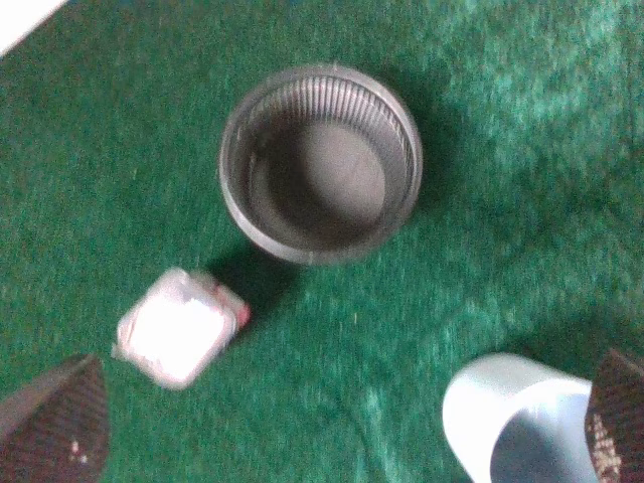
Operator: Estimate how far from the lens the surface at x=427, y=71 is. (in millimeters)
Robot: It's roughly 360 millimeters from the lens.
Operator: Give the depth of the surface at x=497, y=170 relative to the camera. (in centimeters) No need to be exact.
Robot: That's 36 centimeters.
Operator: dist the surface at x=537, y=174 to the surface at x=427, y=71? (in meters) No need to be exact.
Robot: Straight line: 0.09 meters.
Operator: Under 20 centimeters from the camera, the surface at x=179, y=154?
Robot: no
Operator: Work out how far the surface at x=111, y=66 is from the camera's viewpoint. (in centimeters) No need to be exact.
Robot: 35 centimeters from the camera.
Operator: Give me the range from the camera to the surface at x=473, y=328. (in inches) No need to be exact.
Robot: Somewhere near 14 inches.
